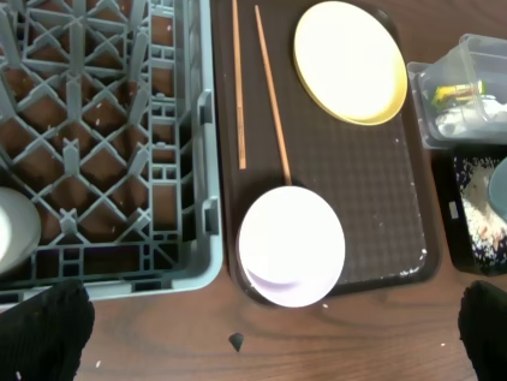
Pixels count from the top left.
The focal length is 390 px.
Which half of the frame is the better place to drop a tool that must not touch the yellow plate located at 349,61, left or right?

left

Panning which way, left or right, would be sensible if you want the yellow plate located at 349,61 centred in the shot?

right

